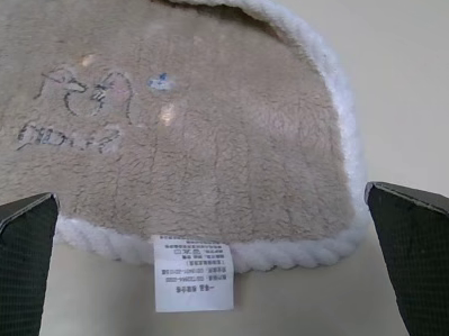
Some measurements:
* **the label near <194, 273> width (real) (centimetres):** 2.5
